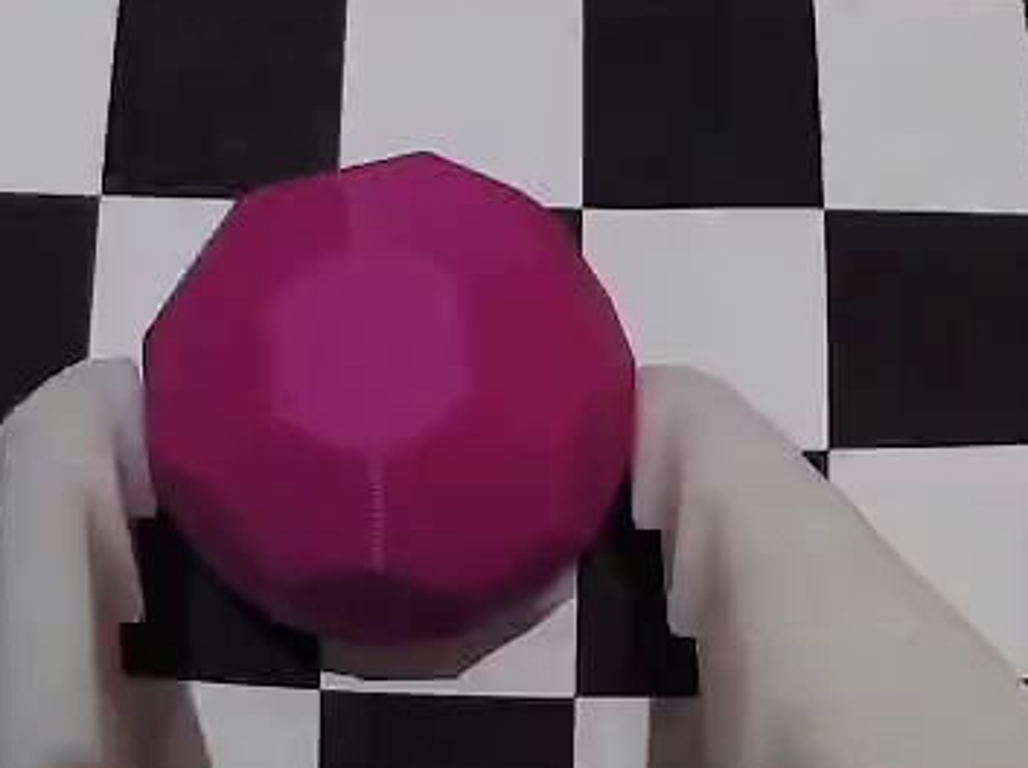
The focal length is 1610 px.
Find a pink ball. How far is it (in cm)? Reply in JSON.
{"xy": [394, 368], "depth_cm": 10.4}
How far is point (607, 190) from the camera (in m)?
0.13
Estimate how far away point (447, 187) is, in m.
0.11
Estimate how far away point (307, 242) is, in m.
0.11
